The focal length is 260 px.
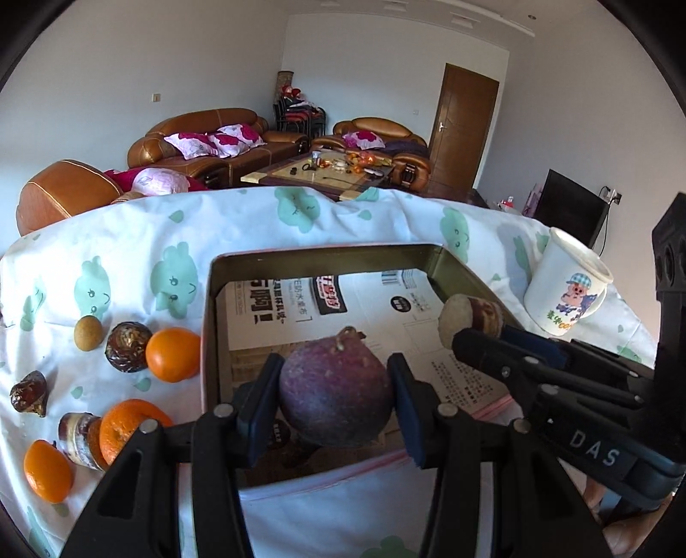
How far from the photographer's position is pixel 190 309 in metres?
0.188

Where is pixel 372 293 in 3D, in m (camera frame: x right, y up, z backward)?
(0.033, 0.000, -0.228)

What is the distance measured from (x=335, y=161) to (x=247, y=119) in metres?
1.844

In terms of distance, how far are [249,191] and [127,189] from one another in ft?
3.948

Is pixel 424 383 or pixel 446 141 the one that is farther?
pixel 446 141

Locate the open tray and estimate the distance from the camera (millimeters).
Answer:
[326,258], 206 millimeters

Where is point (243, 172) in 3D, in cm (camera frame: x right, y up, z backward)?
(-81.7, 108.0, -206.7)

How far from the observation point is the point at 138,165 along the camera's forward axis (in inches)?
63.37

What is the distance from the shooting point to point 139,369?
13.7 cm

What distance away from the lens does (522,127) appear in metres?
2.223

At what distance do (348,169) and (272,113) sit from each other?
288.7 cm

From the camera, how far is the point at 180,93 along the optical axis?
1795 millimetres

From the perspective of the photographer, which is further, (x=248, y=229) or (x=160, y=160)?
(x=160, y=160)

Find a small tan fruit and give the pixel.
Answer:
[88,333]

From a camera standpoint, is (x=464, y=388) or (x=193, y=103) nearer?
(x=464, y=388)

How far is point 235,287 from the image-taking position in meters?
0.193

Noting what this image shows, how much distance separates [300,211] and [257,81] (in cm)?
415.5

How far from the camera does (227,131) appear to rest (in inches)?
88.27

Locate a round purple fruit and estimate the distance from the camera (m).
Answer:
(337, 397), 0.084 m

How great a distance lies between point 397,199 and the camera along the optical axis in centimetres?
25.9
